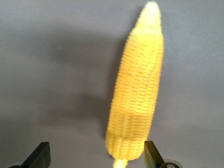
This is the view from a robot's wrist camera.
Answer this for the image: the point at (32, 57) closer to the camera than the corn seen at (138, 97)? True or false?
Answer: false
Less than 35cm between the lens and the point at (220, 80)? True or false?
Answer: true
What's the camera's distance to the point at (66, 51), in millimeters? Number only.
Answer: 202
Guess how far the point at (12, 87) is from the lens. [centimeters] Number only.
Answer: 21.8
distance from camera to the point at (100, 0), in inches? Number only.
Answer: 7.3
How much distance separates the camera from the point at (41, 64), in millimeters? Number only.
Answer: 208
